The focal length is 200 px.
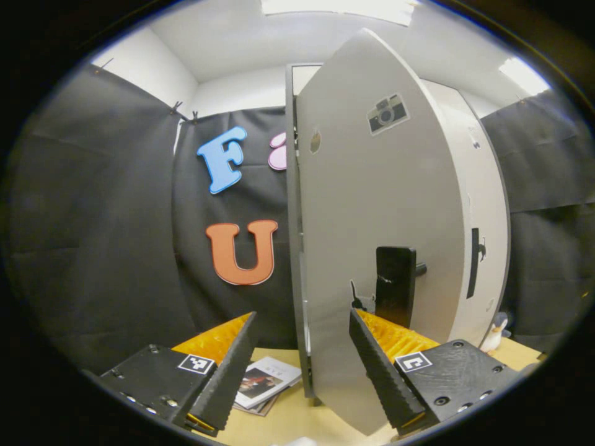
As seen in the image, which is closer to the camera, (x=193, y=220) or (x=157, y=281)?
(x=157, y=281)

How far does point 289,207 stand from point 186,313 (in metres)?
0.779

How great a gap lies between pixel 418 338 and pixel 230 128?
101.9cm

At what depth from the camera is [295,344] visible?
0.758 metres

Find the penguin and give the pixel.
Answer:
(496, 337)

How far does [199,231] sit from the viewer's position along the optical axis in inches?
30.93

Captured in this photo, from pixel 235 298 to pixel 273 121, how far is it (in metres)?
0.942

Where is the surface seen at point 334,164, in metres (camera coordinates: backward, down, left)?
(-0.229, -0.081, -0.045)

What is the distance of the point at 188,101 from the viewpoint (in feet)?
2.659

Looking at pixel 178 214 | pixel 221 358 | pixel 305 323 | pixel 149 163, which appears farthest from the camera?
pixel 178 214

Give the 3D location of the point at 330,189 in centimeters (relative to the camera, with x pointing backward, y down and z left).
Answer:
(-24.0, -4.8, -4.0)

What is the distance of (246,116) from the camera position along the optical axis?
82.0 centimetres

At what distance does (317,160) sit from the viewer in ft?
0.865

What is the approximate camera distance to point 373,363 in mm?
70

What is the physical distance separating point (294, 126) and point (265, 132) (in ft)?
1.962

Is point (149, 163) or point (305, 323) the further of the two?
point (149, 163)

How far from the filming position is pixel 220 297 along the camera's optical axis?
2.549 ft

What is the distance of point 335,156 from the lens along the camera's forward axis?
22.7cm
